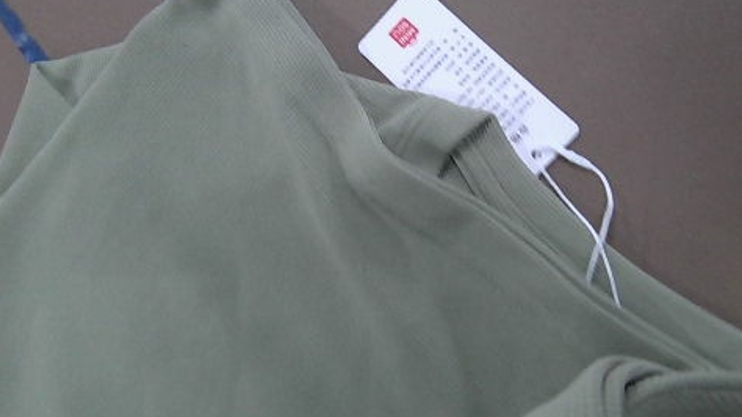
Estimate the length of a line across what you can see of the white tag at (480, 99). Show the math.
Physical size ≈ 10.1 cm
Endpoints: (385, 14), (550, 162)
Size in pixels = sqrt((550 - 385)^2 + (162 - 14)^2) = 222 px
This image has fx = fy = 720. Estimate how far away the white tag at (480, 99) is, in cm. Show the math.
Depth = focal length * physical size / size in pixels = 720 * 10.1 / 222 = 32.8 cm
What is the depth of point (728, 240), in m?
0.28
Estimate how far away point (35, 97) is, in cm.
37.4
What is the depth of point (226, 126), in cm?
34.2
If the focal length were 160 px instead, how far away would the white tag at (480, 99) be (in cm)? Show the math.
Depth = focal length * physical size / size in pixels = 160 * 10.1 / 222 = 7.3 cm
